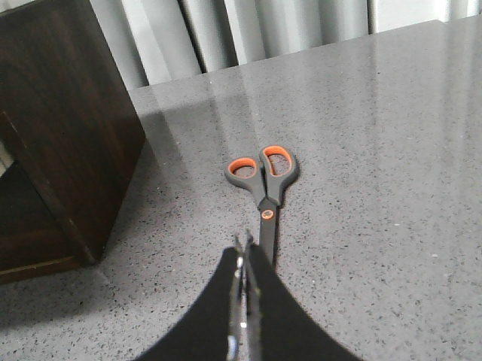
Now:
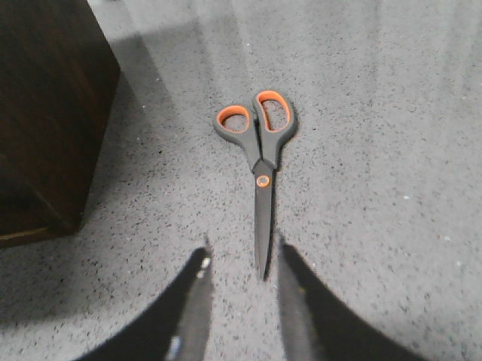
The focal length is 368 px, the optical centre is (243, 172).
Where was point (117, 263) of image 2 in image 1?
[133, 287]
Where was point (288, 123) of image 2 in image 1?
[290, 169]
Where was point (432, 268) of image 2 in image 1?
[422, 281]
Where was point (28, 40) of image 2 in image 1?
[77, 98]
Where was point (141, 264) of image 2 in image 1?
[155, 287]
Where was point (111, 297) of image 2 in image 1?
[126, 315]
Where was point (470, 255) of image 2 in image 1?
[456, 268]
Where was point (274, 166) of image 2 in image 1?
[278, 203]
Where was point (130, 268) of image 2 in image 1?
[145, 290]
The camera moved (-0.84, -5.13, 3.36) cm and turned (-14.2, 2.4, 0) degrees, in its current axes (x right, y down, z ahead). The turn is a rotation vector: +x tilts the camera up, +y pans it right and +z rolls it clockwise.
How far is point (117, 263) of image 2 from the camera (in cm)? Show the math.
Match in image 1: (133, 287)
Lens distortion: small
Corrected for the turn = (133, 287) rotated by (14.2, -2.4, 0) degrees = (121, 193)
Parallax in y = 193 - 263 = -70 px
Pixels from centre = 193 - 172 = 21 px
Depth = (focal length * move down - pixels from centre * move ahead) / parallax = (368 * (-5.13) - 21 * 3.36) / (-70) = (-1887.84 - 70.56) / (-70) = -1958.4 / (-70) = 28.0 cm
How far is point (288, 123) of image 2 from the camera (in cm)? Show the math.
Match in image 1: (290, 169)
Lens distortion: small
Corrected for the turn = (290, 169) rotated by (14.2, -2.4, 0) degrees = (276, 76)
Parallax in y = 76 - 123 = -47 px
Pixels from centre = 76 - 172 = -96 px
Depth = (focal length * move down - pixels from centre * move ahead) / parallax = (368 * (-5.13) - (-96) * 3.36) / (-47) = (-1887.84 - (-322.56)) / (-47) = -1565.28 / (-47) = 33.3 cm
